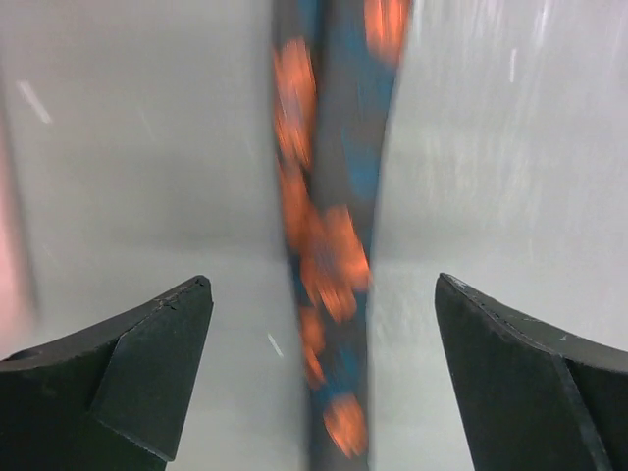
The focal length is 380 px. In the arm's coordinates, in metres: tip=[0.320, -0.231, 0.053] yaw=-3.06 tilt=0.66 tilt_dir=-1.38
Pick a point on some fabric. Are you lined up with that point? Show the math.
Fabric: pixel (337, 48)
Going straight down, the gripper lands at: (326, 268)
Offset right in the picture ~ 0.004 m
Offset up in the picture ~ 0.091 m
Picture right, in the arm's axes = (cos(yaw), sin(yaw)) = (cos(-3.06), sin(-3.06)) = (-0.997, -0.082)
Picture up, in the arm's axes = (-sin(yaw), cos(yaw)) = (0.082, -0.997)
Move = offset right * picture right + offset up * picture up = 0.004 * (-0.997, -0.082) + 0.091 * (0.082, -0.997) = (0.003, -0.091) m
Target = tip + move = (0.320, -0.231) + (0.003, -0.091) = (0.323, -0.322) m
Length of the move = sqrt(0.003**2 + (-0.091)**2) = 0.091 m
Lined up (within 0.02 m)? 0.091 >= 0.02, so no
